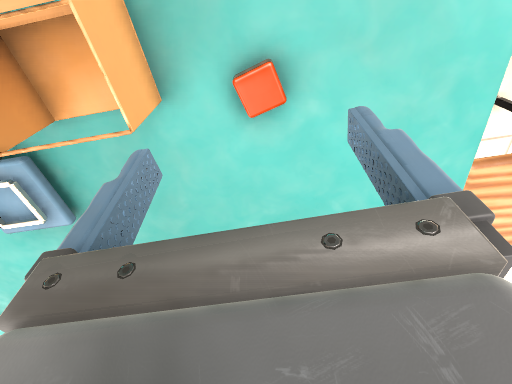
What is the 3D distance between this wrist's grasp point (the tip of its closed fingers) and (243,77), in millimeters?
158

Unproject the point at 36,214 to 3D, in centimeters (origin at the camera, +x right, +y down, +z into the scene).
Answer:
(-30.6, 3.1, 36.7)

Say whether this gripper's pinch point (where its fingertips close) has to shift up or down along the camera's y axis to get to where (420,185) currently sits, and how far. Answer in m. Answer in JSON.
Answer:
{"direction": "down", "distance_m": 0.025}

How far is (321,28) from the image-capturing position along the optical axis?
0.892ft

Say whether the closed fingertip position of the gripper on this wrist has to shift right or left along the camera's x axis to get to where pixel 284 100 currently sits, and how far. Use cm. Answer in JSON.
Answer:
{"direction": "right", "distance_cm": 3.6}

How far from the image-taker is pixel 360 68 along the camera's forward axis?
0.967 feet

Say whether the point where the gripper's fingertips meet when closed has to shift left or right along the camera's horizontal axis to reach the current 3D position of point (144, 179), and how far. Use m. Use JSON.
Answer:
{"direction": "left", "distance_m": 0.054}

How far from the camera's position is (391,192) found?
9.9 cm

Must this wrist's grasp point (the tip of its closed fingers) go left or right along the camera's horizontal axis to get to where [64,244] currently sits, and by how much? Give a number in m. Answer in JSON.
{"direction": "left", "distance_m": 0.067}

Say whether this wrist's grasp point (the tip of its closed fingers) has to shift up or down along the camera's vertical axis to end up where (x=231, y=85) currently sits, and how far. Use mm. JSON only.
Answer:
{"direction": "up", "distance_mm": 96}

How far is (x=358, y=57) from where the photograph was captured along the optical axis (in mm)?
288

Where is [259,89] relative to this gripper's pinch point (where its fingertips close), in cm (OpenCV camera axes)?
(0.8, -8.3, 13.4)

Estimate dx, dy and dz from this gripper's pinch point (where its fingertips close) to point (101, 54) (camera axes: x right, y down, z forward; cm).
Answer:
(-11.7, -8.1, 5.8)

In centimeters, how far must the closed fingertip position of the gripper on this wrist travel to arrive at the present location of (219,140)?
20.4

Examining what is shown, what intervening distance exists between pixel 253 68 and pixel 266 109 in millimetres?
44

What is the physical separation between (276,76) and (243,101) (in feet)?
0.144

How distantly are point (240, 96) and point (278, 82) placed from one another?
0.043m

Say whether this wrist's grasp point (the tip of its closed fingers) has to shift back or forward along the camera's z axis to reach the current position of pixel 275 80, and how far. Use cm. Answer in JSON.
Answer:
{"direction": "forward", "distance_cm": 12.9}

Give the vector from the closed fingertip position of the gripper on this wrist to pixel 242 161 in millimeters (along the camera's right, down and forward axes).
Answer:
(-14, -15, 214)

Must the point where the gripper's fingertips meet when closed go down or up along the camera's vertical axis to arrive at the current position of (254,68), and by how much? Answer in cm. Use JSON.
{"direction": "up", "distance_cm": 10.2}
